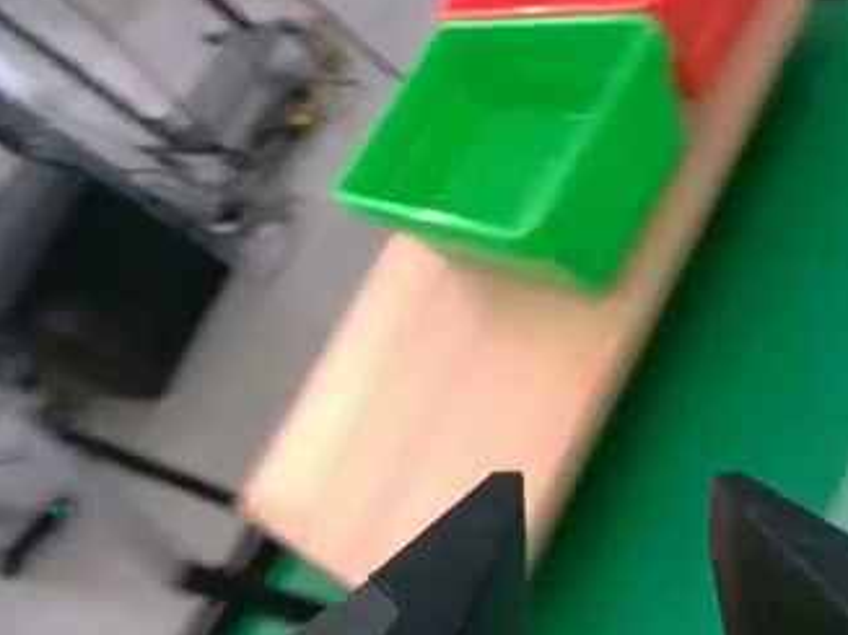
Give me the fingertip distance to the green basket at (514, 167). 36 cm
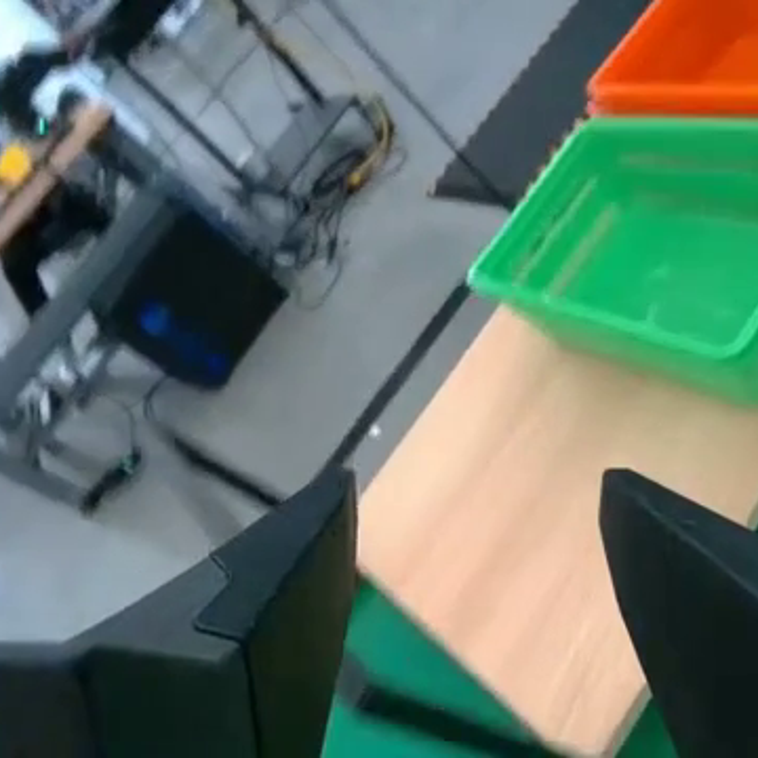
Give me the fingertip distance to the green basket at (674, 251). 29 cm
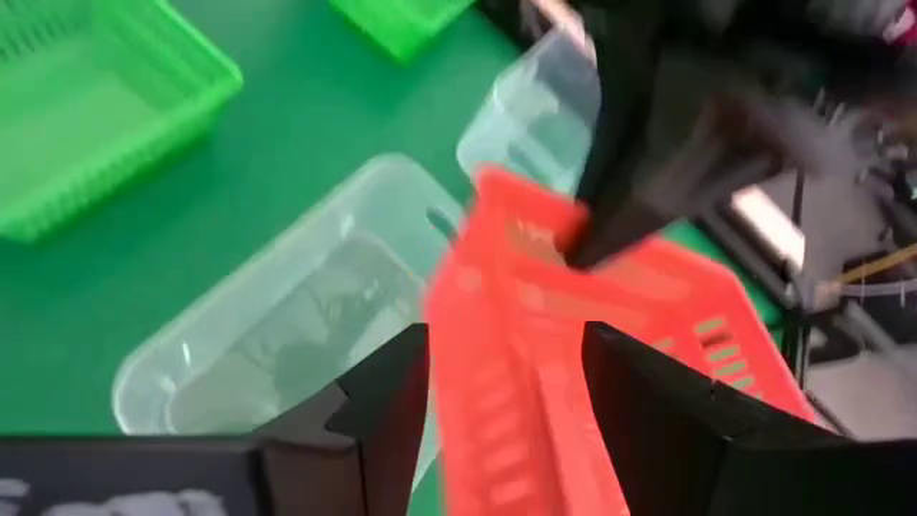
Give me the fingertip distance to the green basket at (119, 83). 33 cm
